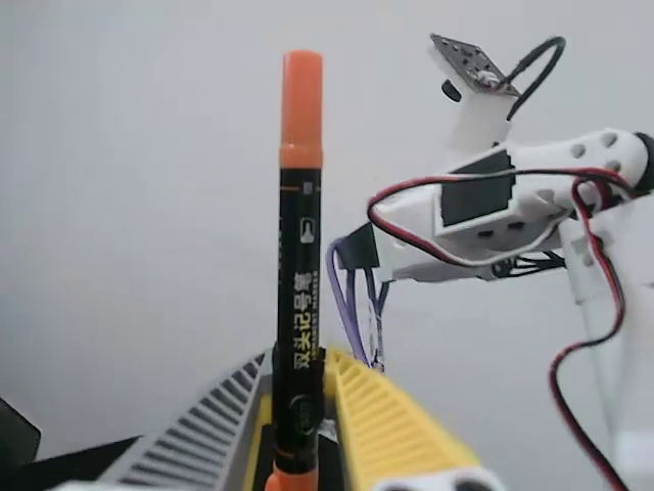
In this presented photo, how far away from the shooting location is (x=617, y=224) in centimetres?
14.5

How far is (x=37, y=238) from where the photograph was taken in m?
1.013

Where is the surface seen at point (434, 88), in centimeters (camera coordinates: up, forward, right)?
(20.0, 61.2, 15.6)

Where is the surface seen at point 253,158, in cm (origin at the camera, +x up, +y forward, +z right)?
(13.4, 75.4, -10.1)

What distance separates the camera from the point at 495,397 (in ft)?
1.830

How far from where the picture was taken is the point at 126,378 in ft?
2.920

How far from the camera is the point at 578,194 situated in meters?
0.156

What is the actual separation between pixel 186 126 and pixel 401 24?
40.0 cm

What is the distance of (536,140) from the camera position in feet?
1.802

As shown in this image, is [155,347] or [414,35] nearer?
[414,35]

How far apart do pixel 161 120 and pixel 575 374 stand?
2.459 ft

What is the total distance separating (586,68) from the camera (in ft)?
1.723

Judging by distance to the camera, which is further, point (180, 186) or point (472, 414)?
point (180, 186)

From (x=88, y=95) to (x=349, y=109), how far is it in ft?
1.895

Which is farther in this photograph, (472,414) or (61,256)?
(61,256)

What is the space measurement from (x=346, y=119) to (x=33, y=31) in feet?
2.648

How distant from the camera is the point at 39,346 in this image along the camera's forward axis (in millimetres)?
1009

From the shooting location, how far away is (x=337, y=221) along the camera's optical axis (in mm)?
684

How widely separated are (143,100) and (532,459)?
830 mm

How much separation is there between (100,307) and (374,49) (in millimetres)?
699

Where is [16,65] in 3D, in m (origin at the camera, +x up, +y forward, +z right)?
(0.396, 1.052, -0.677)
